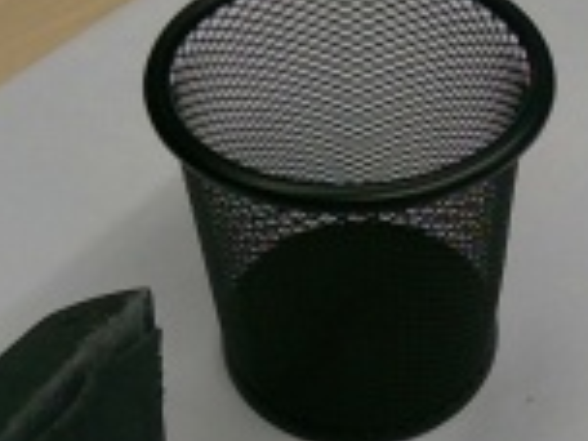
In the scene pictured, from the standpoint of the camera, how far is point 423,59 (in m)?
0.225

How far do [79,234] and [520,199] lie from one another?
0.153 meters

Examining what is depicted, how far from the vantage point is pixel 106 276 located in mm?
282

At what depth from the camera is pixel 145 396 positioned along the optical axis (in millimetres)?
94

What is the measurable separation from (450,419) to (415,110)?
0.088 meters

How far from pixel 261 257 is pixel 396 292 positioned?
3.1 centimetres

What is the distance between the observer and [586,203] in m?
0.288

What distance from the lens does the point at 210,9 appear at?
0.207 m

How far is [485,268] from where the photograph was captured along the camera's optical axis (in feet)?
0.654

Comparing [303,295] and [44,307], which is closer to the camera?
[303,295]

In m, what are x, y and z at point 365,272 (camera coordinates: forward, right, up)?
(0.180, 0.016, -0.011)

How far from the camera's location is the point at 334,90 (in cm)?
23.7

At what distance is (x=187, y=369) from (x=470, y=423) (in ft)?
0.278

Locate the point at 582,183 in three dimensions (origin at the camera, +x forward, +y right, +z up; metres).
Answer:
(0.295, 0.105, 0.013)

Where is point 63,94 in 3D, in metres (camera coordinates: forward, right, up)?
(0.353, -0.089, 0.049)

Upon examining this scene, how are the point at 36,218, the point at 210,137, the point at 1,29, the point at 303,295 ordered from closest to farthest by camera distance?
1. the point at 303,295
2. the point at 210,137
3. the point at 36,218
4. the point at 1,29

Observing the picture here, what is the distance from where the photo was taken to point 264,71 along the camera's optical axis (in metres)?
0.226

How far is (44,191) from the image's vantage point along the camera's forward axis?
0.313 meters

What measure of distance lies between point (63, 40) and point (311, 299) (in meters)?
0.271

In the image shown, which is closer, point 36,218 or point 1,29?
point 36,218

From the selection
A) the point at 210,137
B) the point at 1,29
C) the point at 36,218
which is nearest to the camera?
the point at 210,137

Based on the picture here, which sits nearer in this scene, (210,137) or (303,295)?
(303,295)

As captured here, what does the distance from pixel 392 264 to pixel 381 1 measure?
0.255 feet
